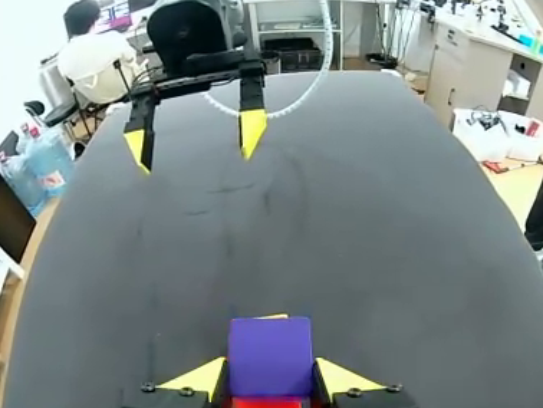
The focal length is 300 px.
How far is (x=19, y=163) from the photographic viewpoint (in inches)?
55.22

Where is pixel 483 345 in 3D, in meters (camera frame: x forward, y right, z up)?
(0.219, 0.210, -0.130)

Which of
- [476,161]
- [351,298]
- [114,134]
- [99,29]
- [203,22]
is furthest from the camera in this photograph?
[99,29]

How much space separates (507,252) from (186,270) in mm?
387

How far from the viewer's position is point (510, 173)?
1.54 metres

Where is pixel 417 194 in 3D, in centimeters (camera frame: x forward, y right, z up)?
(36.2, 18.9, 1.7)

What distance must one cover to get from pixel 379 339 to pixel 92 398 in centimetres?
28.3

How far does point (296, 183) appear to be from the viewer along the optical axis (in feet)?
1.28

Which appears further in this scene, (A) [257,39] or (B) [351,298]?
(A) [257,39]

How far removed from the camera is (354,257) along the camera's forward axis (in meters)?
0.30

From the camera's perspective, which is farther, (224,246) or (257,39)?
(257,39)

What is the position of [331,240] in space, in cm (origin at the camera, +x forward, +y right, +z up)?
(32.2, 6.5, -3.9)

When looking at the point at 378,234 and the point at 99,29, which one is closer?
the point at 378,234

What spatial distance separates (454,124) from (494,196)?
161.3 cm

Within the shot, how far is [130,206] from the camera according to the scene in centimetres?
39.0

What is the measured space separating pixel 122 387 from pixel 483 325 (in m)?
0.36

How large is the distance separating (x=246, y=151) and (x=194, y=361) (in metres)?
0.19

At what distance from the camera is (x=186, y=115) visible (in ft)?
1.81

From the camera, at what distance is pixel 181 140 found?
1.608ft

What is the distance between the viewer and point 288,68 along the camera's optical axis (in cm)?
242.4

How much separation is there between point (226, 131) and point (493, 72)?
1.89m

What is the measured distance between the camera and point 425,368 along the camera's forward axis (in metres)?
0.21

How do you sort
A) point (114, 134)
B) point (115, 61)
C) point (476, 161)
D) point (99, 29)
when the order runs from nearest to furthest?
point (476, 161) < point (114, 134) < point (115, 61) < point (99, 29)
